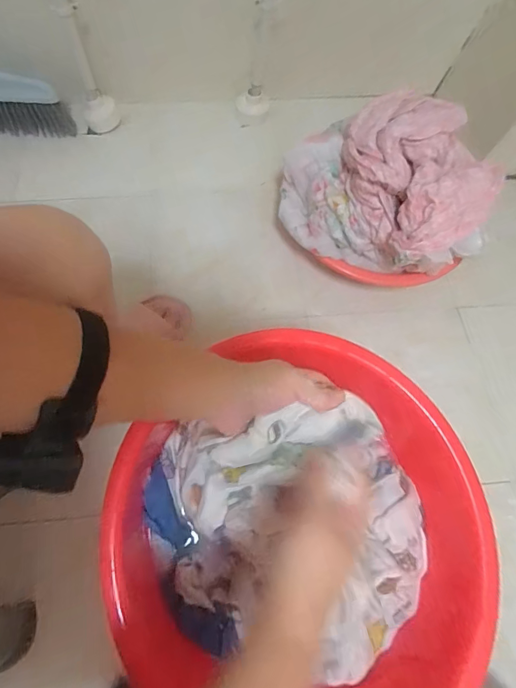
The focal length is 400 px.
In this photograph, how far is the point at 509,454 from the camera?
797 millimetres

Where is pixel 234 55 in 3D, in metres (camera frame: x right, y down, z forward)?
(-0.056, -0.685, 0.814)

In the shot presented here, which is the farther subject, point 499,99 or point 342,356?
point 499,99

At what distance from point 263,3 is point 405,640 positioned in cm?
98.7

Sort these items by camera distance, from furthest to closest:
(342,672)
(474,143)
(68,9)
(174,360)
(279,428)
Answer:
1. (474,143)
2. (68,9)
3. (342,672)
4. (279,428)
5. (174,360)

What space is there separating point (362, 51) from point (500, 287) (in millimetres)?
608

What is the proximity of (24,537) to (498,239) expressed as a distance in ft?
3.342

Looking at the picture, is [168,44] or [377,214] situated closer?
[377,214]

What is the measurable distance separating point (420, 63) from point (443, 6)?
13.4 centimetres

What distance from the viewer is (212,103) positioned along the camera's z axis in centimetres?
86.1

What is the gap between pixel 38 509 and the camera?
2.211 ft

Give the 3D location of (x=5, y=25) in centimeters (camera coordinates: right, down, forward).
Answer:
(-50.4, -63.4, 62.9)

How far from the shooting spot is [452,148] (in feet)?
2.131

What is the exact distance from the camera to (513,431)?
80.9cm

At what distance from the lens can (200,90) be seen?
2.921 ft

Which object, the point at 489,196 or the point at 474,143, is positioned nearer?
the point at 489,196

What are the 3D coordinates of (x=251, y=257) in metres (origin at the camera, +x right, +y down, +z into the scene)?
(-0.019, -0.192, 0.805)

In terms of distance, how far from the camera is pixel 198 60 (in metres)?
0.811

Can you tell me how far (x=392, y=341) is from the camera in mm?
832

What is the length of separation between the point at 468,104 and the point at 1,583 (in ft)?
3.840

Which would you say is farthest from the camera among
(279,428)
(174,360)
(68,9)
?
(68,9)

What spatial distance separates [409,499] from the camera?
0.510m

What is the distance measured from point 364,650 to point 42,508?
1.600 ft
